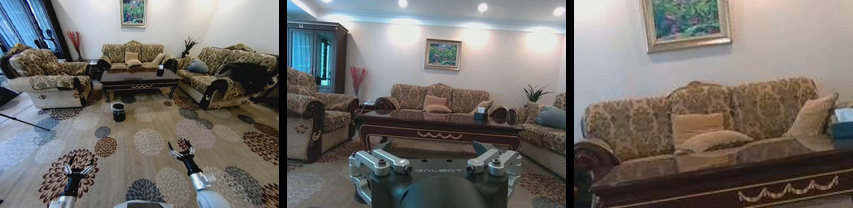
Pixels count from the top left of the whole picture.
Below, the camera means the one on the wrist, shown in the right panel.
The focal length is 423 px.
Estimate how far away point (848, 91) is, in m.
4.044
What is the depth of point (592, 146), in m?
2.964
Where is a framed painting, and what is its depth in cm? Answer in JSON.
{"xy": [685, 12], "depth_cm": 386.0}
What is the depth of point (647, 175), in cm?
181.0
